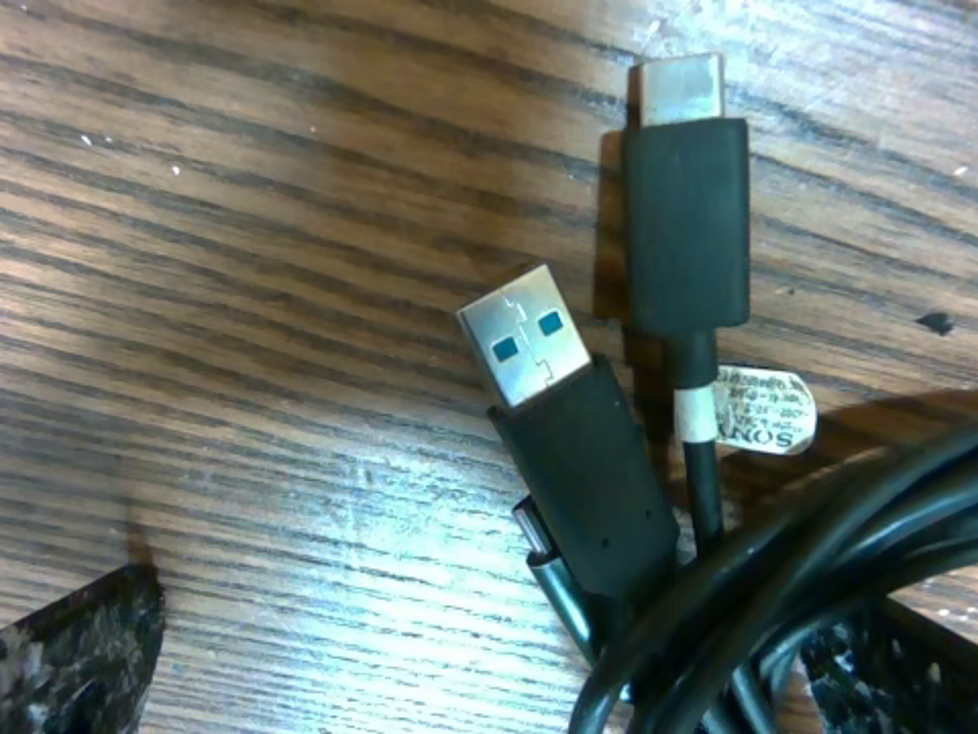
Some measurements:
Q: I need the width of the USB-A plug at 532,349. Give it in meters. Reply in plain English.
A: Looks like 0.011 meters.
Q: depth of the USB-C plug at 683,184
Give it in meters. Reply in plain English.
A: Roughly 0.069 meters.
